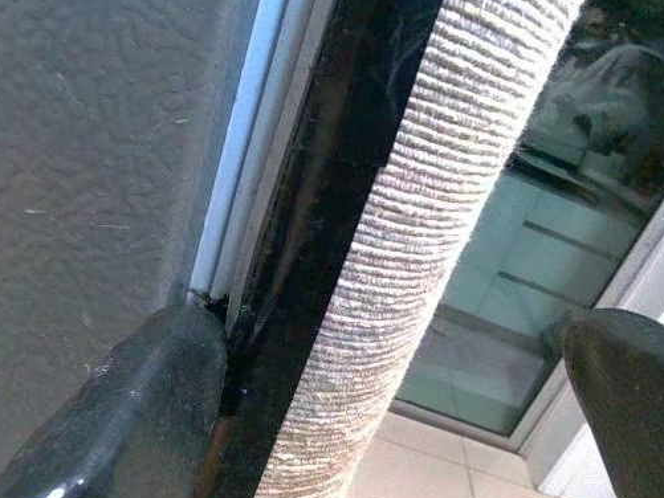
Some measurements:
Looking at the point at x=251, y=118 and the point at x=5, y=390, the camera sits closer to the point at x=251, y=118.
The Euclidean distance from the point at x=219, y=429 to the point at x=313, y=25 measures 6.8 cm.
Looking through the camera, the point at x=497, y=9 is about 7.2 cm away.
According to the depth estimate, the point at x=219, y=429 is 9.4 cm from the camera.
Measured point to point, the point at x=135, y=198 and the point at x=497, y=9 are 6.4 cm apart.
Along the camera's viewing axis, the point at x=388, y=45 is 7.1 cm out.
